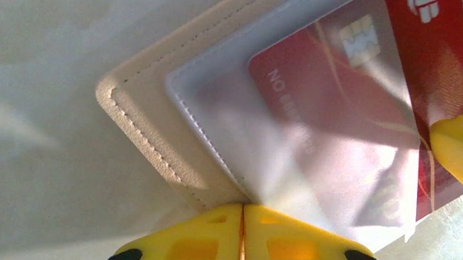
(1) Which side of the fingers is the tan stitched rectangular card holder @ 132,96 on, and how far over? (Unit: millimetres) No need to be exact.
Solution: left by 27
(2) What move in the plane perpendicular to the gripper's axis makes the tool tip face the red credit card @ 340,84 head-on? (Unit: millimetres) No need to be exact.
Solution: right by 25, then up by 43
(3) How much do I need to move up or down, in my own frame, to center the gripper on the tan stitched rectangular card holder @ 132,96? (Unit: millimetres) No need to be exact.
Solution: up by 42
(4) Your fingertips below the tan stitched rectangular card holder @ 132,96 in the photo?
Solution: yes
